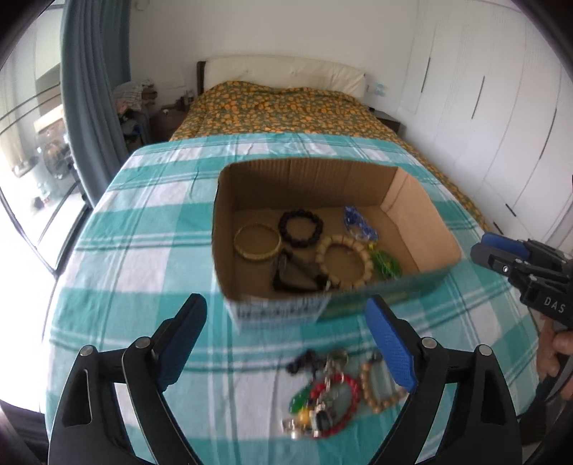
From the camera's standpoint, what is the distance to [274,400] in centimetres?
17.7

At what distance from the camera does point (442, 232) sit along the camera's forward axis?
0.255m

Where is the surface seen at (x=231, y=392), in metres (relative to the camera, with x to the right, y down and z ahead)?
(-0.053, 0.157, 0.179)

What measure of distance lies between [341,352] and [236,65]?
228.6cm

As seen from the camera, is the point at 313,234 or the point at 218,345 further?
the point at 313,234

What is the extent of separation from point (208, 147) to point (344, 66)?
2.122 metres

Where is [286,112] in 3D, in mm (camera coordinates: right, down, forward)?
(14, -1047, 1653)

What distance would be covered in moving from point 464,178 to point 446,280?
1.983m

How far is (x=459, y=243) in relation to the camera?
352 millimetres

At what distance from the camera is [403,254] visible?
1.048 feet

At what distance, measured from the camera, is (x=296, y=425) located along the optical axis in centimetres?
15.4

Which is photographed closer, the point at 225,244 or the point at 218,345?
the point at 218,345

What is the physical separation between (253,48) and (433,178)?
2131 mm

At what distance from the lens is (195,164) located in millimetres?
460

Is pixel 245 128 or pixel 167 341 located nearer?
pixel 167 341

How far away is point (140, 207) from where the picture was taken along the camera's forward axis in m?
0.350

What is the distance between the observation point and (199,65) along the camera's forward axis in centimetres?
156.0

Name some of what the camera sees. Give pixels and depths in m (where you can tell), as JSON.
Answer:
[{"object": "black bead ring", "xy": [301, 228]}, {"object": "gold bangle", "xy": [257, 241]}, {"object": "table", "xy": [118, 258], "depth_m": 0.270}, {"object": "big pale bead ring", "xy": [344, 263]}, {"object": "box", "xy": [411, 200], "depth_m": 0.318}, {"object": "tan bead ring", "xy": [376, 390]}]
